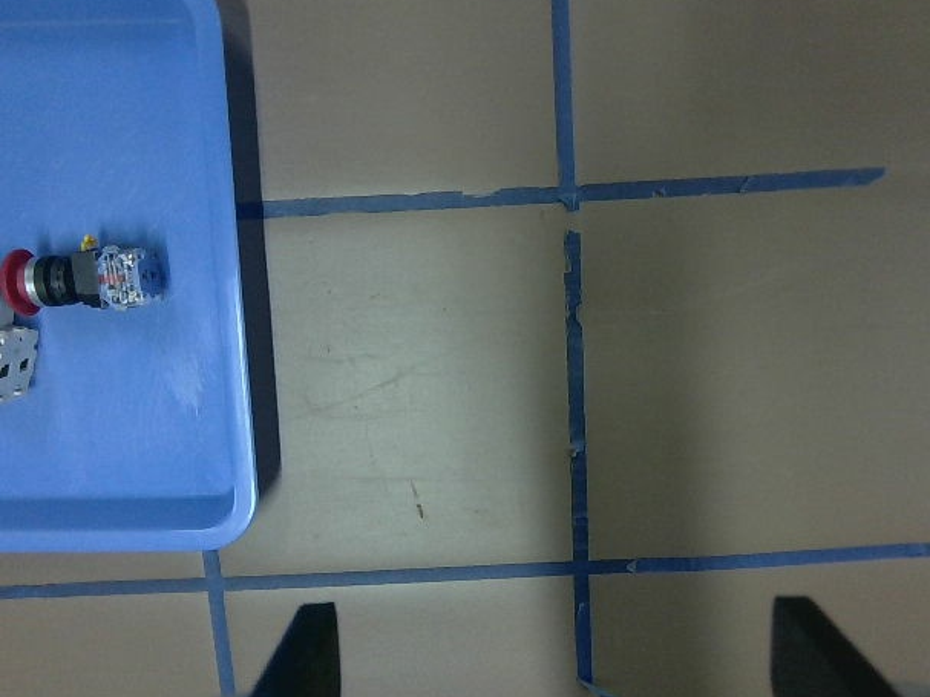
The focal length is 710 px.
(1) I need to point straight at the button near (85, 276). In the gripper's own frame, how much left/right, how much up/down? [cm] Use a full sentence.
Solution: To line the gripper up with the button near (85, 276) in its own frame, it should move 24.5 centimeters to the left and 7.7 centimeters up.
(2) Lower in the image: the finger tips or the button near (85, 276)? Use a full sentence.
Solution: The finger tips are lower in the image.
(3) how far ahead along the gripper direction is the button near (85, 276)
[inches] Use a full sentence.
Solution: The gripper's remaining advance to be level with the button near (85, 276) is 9.7 inches.
